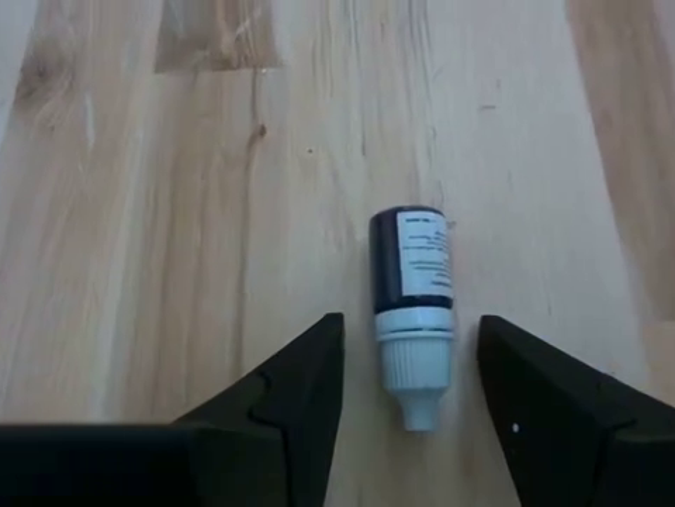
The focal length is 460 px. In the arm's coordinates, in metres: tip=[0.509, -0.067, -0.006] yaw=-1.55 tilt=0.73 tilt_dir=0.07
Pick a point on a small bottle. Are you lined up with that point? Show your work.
Small bottle: pixel (412, 310)
Spot straight below the gripper: (414, 334)
Error right in the image ≈ -0.001 m
Error up in the image ≈ 0.002 m
Image right, in the arm's axes = (cos(yaw), sin(yaw)) = (cos(-1.55), sin(-1.55)) = (0.021, -1.000)
Image up, in the arm's axes = (-sin(yaw), cos(yaw)) = (1.000, 0.021)
Move = error right * image right + error up * image up = -0.001 * (0.021, -1.000) + 0.002 * (1.000, 0.021) = (0.002, 0.001) m
Goal = tip + move = (0.509, -0.067) + (0.002, 0.001) = (0.511, -0.066) m
Length of the move = sqrt(0.002^2 + 0.001^2) = 0.002 m
Lined up (within 0.02 m)? 0.002 < 0.02, so yes
